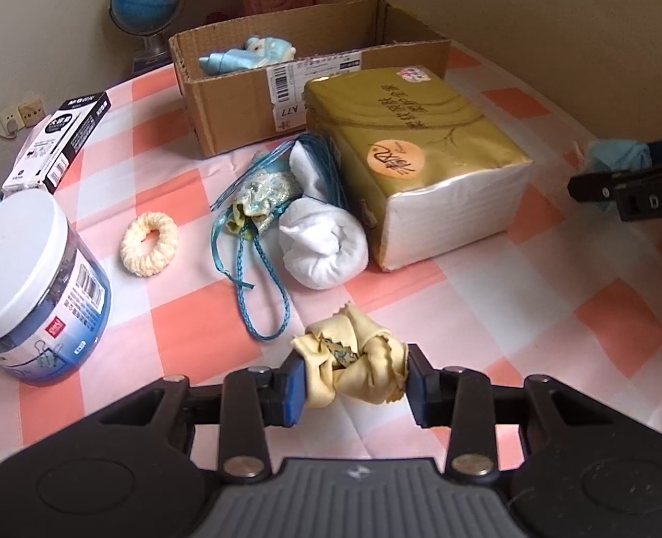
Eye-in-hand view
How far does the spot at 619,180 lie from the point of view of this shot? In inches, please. About 6.5 in.
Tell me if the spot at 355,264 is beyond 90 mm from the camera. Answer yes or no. Yes.
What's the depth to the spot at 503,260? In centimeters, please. About 22.5 cm.
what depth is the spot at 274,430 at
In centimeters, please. About 17.1 cm.
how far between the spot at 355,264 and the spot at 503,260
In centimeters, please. About 9.7 cm.
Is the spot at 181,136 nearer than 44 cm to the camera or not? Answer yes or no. Yes.
